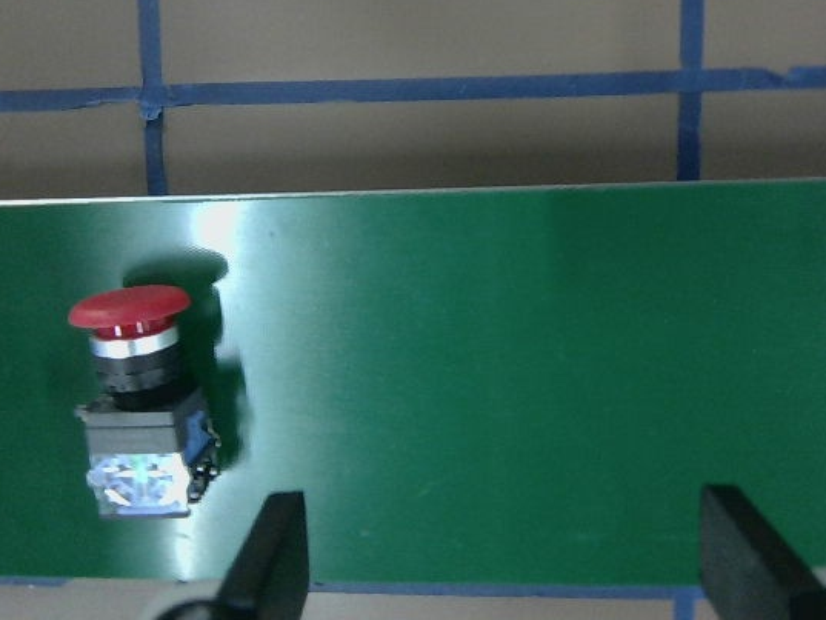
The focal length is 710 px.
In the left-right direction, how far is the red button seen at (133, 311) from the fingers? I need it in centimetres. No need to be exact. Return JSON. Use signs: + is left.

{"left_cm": 12}

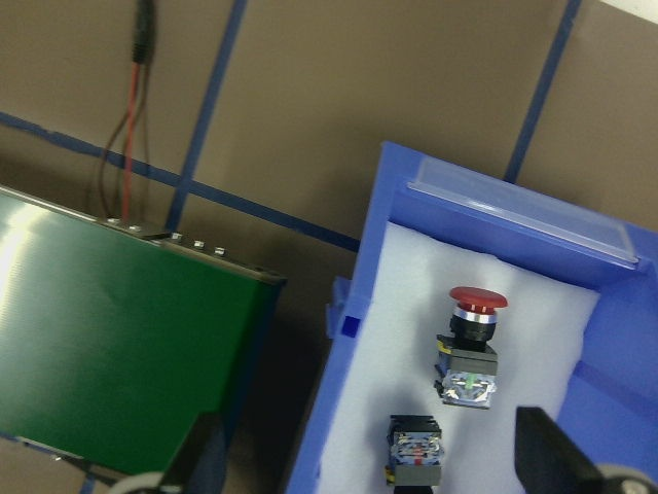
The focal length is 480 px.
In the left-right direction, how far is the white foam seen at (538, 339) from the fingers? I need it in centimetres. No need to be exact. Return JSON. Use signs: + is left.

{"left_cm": -14}

